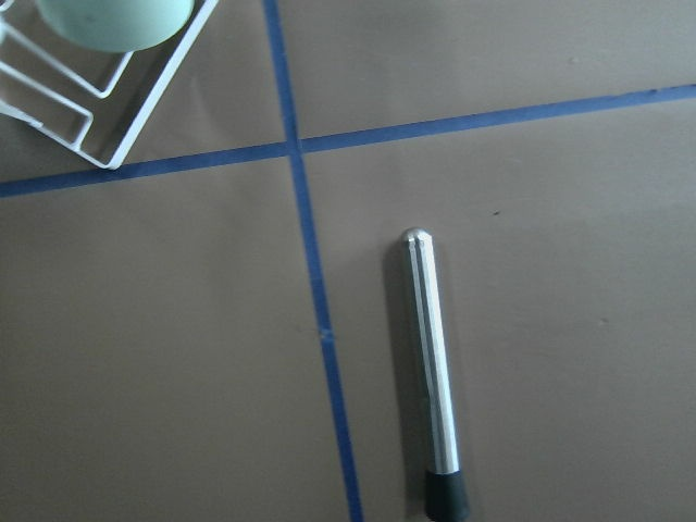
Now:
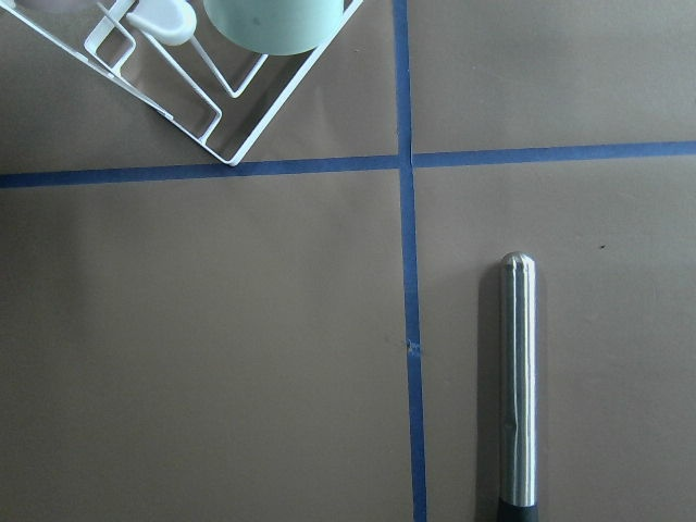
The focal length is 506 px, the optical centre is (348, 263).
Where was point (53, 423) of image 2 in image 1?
out of view
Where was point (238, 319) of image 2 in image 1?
[141, 328]
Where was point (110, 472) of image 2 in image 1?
[26, 502]
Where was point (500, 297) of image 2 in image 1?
[404, 273]
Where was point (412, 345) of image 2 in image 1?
[324, 331]
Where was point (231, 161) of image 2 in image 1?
[109, 165]
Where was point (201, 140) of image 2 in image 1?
[74, 146]
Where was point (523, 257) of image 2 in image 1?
[419, 232]
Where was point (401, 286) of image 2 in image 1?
[305, 274]
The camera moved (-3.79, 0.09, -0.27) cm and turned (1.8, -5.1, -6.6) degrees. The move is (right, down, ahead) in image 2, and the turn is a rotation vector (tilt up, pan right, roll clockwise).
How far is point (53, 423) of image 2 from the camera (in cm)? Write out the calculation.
Same point in image 1: out of view, so can't triangulate
Depth: about 36.6 cm
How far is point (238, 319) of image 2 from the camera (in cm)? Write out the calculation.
Same point in image 1: (141, 328)
Lens distortion: small
Corrected for the turn = (141, 328) rotated by (-1.8, 5.1, 6.6) degrees = (184, 321)
Parallax in x = 184 - 238 = -54 px
Pixels from centre = 184 - 348 = -164 px
Depth = (focal length * move right - pixels from centre * move ahead) / parallax = (506 * (-3.79) - (-164) * (-0.27)) / (-54) = (-1917.74 - 44.28) / (-54) = -1962.02 / (-54) = 36.3 cm
